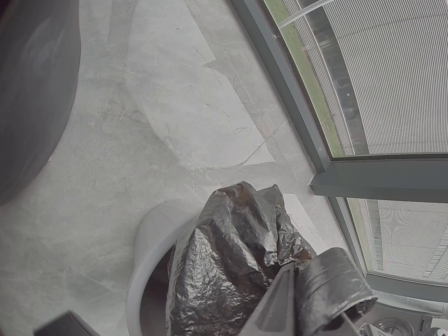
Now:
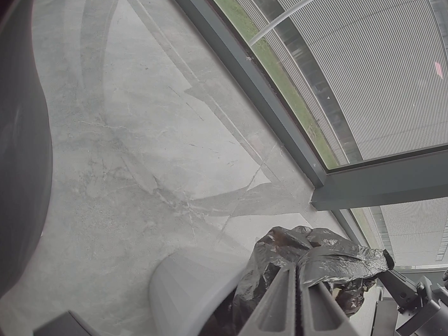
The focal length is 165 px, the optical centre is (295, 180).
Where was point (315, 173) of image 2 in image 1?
[319, 157]
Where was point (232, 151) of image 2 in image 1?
[244, 118]
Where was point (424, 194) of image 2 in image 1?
[421, 196]
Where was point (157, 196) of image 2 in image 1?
[166, 143]
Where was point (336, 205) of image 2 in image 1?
[333, 191]
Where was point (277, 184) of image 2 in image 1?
[281, 160]
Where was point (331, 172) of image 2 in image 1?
[335, 160]
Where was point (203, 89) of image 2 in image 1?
[226, 56]
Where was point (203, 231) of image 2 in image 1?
[201, 185]
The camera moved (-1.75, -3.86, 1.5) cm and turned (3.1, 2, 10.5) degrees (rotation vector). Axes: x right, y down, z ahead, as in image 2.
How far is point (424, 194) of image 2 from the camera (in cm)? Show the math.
In image 1: (421, 196)
Lens distortion: too large to triangulate
Depth ≈ 40.8 cm
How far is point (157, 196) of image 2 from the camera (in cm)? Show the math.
In image 1: (166, 143)
Lens distortion: too large to triangulate
Depth ≈ 24.7 cm
